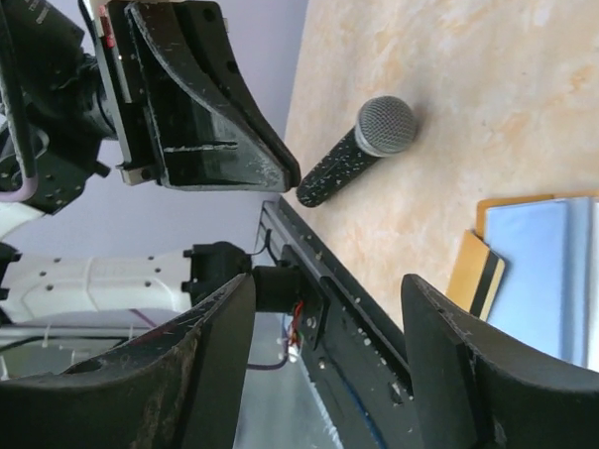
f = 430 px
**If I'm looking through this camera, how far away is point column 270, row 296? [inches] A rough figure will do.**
22 inches.

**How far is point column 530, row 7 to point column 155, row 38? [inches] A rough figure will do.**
9 inches.

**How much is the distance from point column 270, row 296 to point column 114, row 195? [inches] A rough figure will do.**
15 inches.

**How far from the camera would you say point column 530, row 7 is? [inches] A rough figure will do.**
10 inches.

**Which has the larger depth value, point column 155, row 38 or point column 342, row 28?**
Point column 342, row 28.

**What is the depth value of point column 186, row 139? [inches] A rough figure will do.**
10 inches.

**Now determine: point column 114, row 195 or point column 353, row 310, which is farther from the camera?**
Point column 114, row 195.

